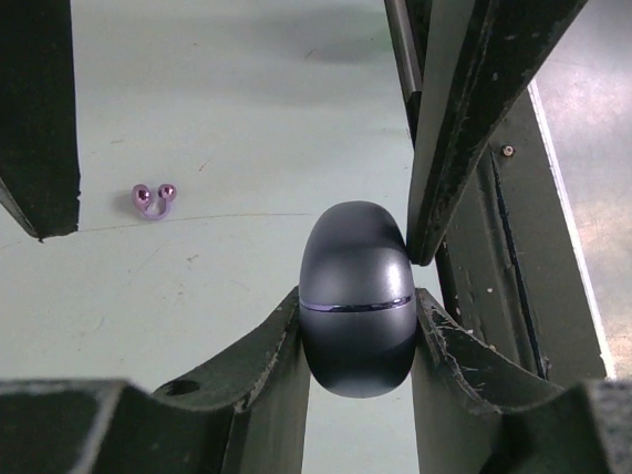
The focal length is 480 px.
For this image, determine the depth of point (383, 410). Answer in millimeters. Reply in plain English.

Roughly 334 mm from the viewpoint.

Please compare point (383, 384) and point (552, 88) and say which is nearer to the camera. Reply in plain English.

I'd say point (383, 384).

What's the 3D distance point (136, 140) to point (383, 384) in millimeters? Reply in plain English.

approx 322 mm

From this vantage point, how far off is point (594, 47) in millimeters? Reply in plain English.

Roughly 468 mm from the viewpoint.

